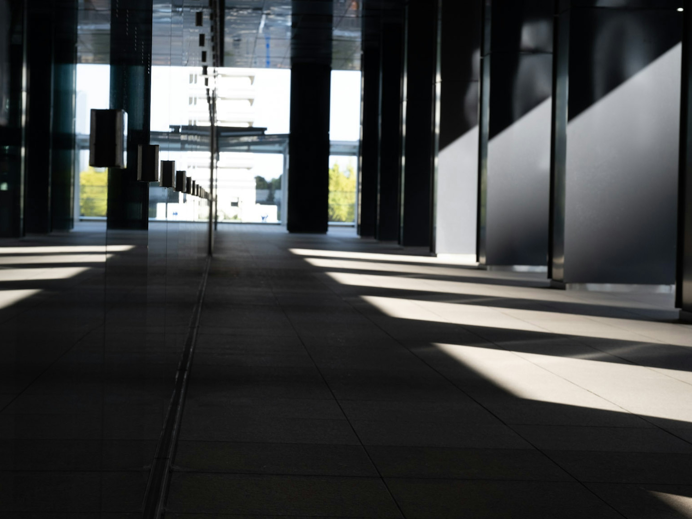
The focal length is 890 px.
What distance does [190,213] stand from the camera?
1225cm

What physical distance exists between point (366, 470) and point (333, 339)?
421 centimetres

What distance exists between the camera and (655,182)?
14.0 metres

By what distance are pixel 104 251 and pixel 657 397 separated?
4971mm

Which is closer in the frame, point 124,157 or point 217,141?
point 124,157

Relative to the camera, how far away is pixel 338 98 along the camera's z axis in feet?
150

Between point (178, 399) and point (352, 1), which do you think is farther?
point (352, 1)

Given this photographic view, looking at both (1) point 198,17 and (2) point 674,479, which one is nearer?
(2) point 674,479

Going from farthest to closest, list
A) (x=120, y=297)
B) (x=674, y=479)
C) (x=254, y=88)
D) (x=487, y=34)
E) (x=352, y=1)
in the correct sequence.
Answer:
1. (x=254, y=88)
2. (x=352, y=1)
3. (x=487, y=34)
4. (x=674, y=479)
5. (x=120, y=297)

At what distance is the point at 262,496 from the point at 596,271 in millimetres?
11353

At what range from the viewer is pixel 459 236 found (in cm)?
2238

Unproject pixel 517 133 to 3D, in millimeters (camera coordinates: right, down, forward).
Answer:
(3458, -2536, 18096)

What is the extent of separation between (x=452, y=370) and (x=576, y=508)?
3.24m

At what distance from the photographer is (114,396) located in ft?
7.96

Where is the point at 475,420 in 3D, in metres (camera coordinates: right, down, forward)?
(0.76, 0.94, 5.27)

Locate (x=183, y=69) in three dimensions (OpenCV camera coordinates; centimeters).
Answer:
(-145, -169, 788)

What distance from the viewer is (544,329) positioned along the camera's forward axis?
378 inches

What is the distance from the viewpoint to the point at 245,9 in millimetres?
26986

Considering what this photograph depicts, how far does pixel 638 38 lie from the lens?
13.9 meters

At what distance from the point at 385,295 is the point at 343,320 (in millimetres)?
2985

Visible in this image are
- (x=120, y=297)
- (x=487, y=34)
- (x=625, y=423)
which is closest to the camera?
(x=120, y=297)

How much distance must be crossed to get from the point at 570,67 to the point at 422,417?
9971 mm

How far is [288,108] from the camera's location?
37893 millimetres
